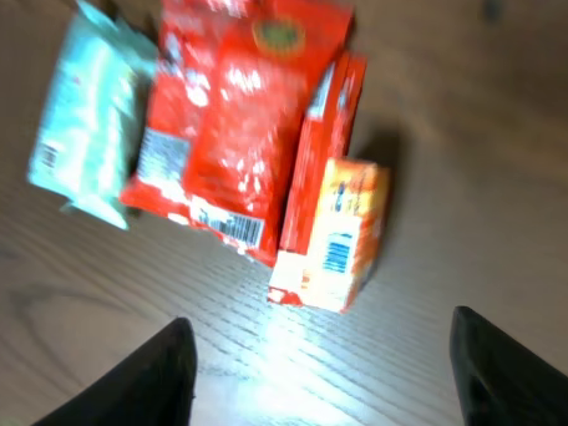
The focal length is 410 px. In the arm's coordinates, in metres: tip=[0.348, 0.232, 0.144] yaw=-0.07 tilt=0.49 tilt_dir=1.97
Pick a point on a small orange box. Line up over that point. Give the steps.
Small orange box: at (319, 277)
Going straight down, the gripper lands at: (366, 270)
Gap right in the picture ~ -0.022 m
Gap up in the picture ~ -0.003 m
Picture right, in the arm's axes = (cos(yaw), sin(yaw)) = (cos(-0.07), sin(-0.07)) = (0.998, -0.070)
Picture up, in the arm's axes = (-sin(yaw), cos(yaw)) = (0.070, 0.998)
Move = gap right * picture right + gap up * picture up = -0.022 * (0.998, -0.070) + (-0.003) * (0.070, 0.998) = (-0.022, -0.001) m
Goal = tip + move = (0.348, 0.232) + (-0.022, -0.001) = (0.326, 0.231) m
Length of the move = sqrt((-0.022)**2 + (-0.001)**2) = 0.022 m
Already lined up (within 0.02 m)? 0.022 >= 0.02, so no
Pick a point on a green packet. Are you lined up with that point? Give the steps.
Green packet: at (91, 120)
Going straight down, the gripper lands at: (366, 270)
Gap right in the picture ~ -0.175 m
Gap up in the picture ~ 0.085 m
Picture right, in the arm's axes = (cos(yaw), sin(yaw)) = (cos(-0.07), sin(-0.07)) = (0.998, -0.070)
Picture up, in the arm's axes = (-sin(yaw), cos(yaw)) = (0.070, 0.998)
Move = gap right * picture right + gap up * picture up = -0.175 * (0.998, -0.070) + 0.085 * (0.070, 0.998) = (-0.169, 0.097) m
Goal = tip + move = (0.348, 0.232) + (-0.169, 0.097) = (0.179, 0.329) m
Length of the move = sqrt((-0.169)**2 + 0.097**2) = 0.195 m
Lined up (within 0.02 m)? 0.195 >= 0.02, so no
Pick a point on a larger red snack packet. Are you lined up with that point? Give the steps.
Larger red snack packet: at (274, 56)
Going straight down, the gripper lands at: (366, 270)
Gap right in the picture ~ -0.051 m
Gap up in the picture ~ 0.113 m
Picture right, in the arm's axes = (cos(yaw), sin(yaw)) = (cos(-0.07), sin(-0.07)) = (0.998, -0.070)
Picture up, in the arm's axes = (-sin(yaw), cos(yaw)) = (0.070, 0.998)
Move = gap right * picture right + gap up * picture up = -0.051 * (0.998, -0.070) + 0.113 * (0.070, 0.998) = (-0.043, 0.116) m
Goal = tip + move = (0.348, 0.232) + (-0.043, 0.116) = (0.305, 0.348) m
Length of the move = sqrt((-0.043)**2 + 0.116**2) = 0.124 m
Lined up (within 0.02 m)? 0.124 >= 0.02, so no
